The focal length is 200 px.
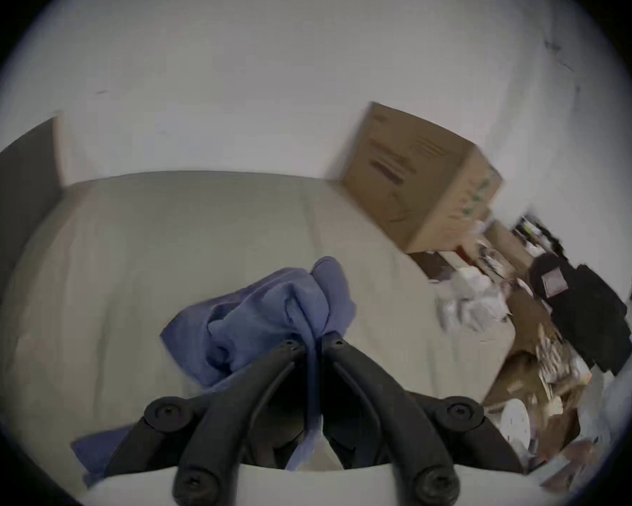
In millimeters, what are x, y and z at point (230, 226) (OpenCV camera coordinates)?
(-247, -76, 551)

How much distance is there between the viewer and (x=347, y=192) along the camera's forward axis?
988mm

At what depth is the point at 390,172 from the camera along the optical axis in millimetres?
753

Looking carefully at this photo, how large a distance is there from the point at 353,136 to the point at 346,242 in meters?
0.63

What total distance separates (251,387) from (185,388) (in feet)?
1.00

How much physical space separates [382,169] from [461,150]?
36.2cm

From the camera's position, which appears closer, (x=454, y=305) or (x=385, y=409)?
(x=385, y=409)

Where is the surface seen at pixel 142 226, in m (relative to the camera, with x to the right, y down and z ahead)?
(-0.487, -0.071, 0.427)

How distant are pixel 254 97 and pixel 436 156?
0.73m

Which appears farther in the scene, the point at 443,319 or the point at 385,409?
the point at 443,319

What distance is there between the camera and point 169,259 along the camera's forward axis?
39.8 cm

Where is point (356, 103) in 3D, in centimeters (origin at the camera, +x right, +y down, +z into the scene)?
(20.1, -74.0, 81.1)

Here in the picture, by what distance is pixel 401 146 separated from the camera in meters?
0.69

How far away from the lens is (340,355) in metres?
0.08

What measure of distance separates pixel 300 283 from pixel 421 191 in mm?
688

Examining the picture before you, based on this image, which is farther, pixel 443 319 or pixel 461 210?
pixel 461 210

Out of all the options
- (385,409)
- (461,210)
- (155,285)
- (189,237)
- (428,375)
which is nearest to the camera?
(385,409)

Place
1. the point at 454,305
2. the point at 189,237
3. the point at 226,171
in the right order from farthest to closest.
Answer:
the point at 226,171 > the point at 454,305 > the point at 189,237

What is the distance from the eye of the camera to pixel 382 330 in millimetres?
455

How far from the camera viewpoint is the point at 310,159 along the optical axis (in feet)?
3.15

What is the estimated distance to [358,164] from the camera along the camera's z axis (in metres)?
0.91

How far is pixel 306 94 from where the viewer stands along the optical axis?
704 mm

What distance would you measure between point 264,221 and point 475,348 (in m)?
0.83
